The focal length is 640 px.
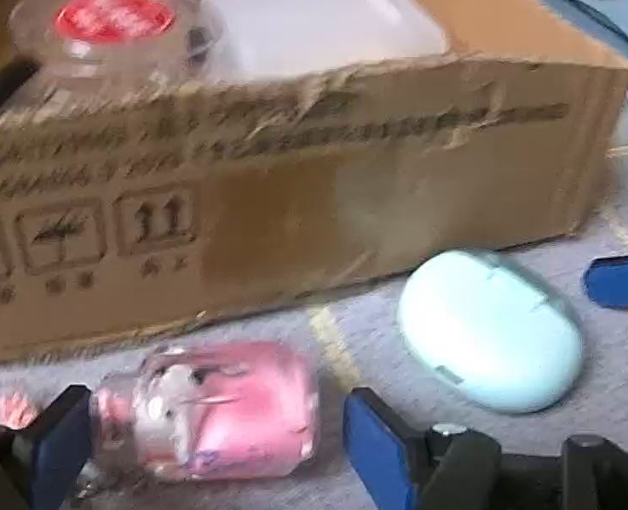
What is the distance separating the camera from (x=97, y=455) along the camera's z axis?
5.09 inches

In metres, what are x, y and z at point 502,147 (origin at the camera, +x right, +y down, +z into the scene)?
(0.058, -0.032, 0.186)

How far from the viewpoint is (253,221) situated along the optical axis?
0.542ft

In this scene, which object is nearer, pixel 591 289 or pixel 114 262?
pixel 114 262

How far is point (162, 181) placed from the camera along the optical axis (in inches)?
5.72

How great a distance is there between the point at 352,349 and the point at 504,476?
0.326 ft

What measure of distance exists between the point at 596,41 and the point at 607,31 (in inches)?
25.29

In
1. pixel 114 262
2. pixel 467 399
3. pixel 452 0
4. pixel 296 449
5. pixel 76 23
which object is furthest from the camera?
pixel 452 0

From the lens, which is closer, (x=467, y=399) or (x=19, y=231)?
(x=19, y=231)

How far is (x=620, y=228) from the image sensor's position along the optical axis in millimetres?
256

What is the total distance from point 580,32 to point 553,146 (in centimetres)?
5.2

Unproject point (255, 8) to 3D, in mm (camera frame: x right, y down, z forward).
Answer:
(-20, -93, 228)

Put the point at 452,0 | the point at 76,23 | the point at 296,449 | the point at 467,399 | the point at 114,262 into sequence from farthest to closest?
the point at 452,0
the point at 76,23
the point at 467,399
the point at 114,262
the point at 296,449

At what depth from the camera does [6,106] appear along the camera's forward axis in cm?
12.7

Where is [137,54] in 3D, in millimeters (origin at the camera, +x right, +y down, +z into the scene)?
(-58, -68, 200)

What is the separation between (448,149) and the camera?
0.18 metres

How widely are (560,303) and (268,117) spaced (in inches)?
4.20

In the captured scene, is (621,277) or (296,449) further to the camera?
(621,277)

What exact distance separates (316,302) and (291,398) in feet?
0.22

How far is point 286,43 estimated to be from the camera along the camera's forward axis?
8.47 inches

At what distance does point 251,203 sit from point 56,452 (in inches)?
3.21

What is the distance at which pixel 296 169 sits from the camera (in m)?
0.16

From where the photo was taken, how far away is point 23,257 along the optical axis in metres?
0.14
